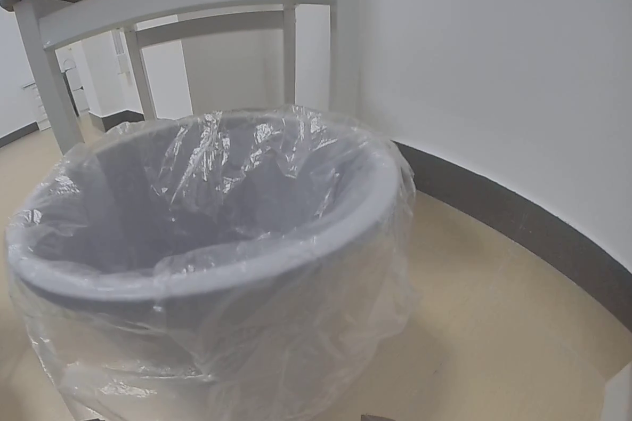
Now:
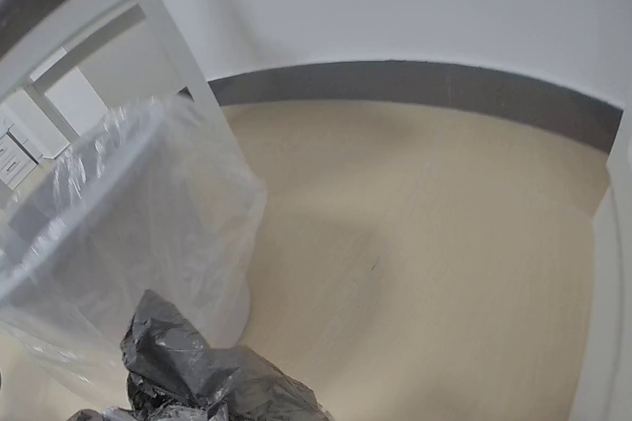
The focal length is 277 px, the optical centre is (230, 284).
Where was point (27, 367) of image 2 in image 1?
[1, 328]
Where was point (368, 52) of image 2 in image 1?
[465, 160]
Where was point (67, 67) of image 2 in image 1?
[173, 35]
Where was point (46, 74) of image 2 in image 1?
[155, 31]
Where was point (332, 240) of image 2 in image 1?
[399, 330]
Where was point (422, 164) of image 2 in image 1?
[487, 286]
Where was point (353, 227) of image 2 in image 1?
[420, 325]
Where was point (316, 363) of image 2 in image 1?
out of view
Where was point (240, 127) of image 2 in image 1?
hidden
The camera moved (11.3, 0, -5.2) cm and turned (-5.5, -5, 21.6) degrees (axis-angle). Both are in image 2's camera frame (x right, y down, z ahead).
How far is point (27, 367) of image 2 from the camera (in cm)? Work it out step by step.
In image 1: (1, 328)
Lens distortion: too large to triangulate
Estimated depth ≈ 49.9 cm
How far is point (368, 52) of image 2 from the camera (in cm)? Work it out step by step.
In image 1: (465, 160)
Lens distortion: too large to triangulate
Estimated depth ≈ 41.8 cm
